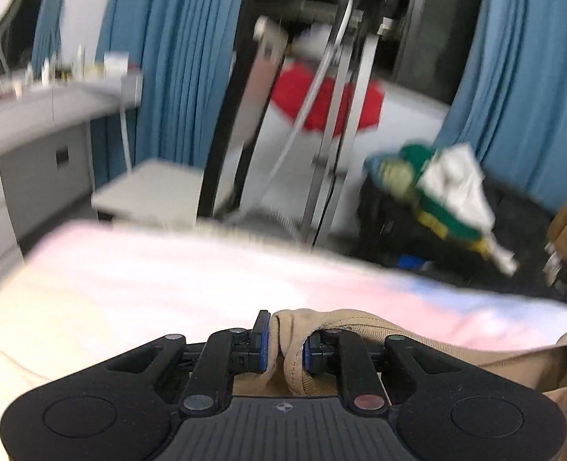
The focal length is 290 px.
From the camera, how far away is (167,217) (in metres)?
0.807

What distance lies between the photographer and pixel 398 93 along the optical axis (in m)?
1.222

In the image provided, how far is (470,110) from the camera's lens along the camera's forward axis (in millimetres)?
1106

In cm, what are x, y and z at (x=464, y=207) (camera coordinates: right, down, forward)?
(59.6, -8.1, 83.0)

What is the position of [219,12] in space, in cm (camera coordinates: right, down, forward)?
(-31.2, -108.6, 112.8)

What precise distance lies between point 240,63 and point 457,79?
4.224 feet

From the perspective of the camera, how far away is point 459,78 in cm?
119.8

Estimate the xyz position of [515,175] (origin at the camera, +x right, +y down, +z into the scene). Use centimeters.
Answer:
(126.0, -31.4, 119.8)

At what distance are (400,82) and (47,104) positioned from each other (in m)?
1.515

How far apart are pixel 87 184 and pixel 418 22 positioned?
212.6cm

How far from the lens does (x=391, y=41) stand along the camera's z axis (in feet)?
4.203

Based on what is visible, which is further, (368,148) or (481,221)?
(368,148)

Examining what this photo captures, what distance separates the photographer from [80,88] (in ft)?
2.770

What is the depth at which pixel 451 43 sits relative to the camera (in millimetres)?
1121

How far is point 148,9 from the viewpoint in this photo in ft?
3.789

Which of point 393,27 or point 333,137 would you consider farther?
point 393,27

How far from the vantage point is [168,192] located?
931mm

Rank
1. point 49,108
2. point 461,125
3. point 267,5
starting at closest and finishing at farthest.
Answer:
point 49,108, point 461,125, point 267,5

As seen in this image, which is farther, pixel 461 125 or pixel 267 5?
pixel 267 5

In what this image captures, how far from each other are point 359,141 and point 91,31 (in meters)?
1.649

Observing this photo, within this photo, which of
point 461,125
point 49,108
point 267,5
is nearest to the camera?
point 49,108

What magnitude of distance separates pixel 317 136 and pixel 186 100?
715 millimetres

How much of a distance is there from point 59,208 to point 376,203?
1676 millimetres
